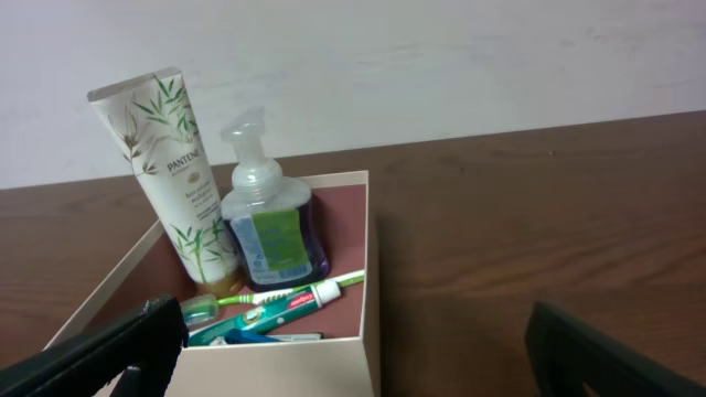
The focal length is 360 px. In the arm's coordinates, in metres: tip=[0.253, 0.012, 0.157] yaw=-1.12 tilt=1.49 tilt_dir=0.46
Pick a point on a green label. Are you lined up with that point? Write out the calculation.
Green label: pixel (278, 229)
Spot straight below the gripper: below the image
Offset right in the image ≈ -0.077 m
Offset up in the image ≈ 0.183 m
Image right, in the arm's axes = (cos(yaw), sin(yaw)) = (cos(-1.12), sin(-1.12)) = (0.436, -0.900)
Image up, in the arm's axes = (-sin(yaw), cos(yaw)) = (0.900, 0.436)
Move = offset right × image right + offset up × image up = -0.077 × (0.436, -0.900) + 0.183 × (0.900, 0.436) = (0.131, 0.149) m
Target = tip + move = (0.253, 0.012) + (0.131, 0.149) = (0.384, 0.161) m
Distance to move = √(0.131² + 0.149²) = 0.198 m
Lined up (within 0.02 m)? 0.198 ≥ 0.02, so no
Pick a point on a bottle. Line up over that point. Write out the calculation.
Bottle: pixel (266, 207)
Spot straight below the gripper: below the image
Offset right in the image ≈ -0.081 m
Offset up in the image ≈ 0.184 m
Image right, in the arm's axes = (cos(yaw), sin(yaw)) = (cos(-1.12), sin(-1.12)) = (0.436, -0.900)
Image up, in the arm's axes = (-sin(yaw), cos(yaw)) = (0.900, 0.436)
Move = offset right × image right + offset up × image up = -0.081 × (0.436, -0.900) + 0.184 × (0.900, 0.436) = (0.130, 0.153) m
Target = tip + move = (0.253, 0.012) + (0.130, 0.153) = (0.383, 0.165) m
Distance to move = √(0.130² + 0.153²) = 0.201 m
Already lined up (within 0.02 m)? 0.201 ≥ 0.02, so no
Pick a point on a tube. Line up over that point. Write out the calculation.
Tube: pixel (140, 105)
Spot straight below the gripper: below the image
Offset right in the image ≈ -0.151 m
Offset up in the image ≈ 0.197 m
Image right, in the arm's axes = (cos(yaw), sin(yaw)) = (cos(-1.12), sin(-1.12)) = (0.436, -0.900)
Image up, in the arm's axes = (-sin(yaw), cos(yaw)) = (0.900, 0.436)
Move = offset right × image right + offset up × image up = -0.151 × (0.436, -0.900) + 0.197 × (0.900, 0.436) = (0.111, 0.222) m
Target = tip + move = (0.253, 0.012) + (0.111, 0.222) = (0.364, 0.234) m
Distance to move = √(0.111² + 0.222²) = 0.248 m
Already lined up (within 0.02 m)? 0.248 ≥ 0.02, so no
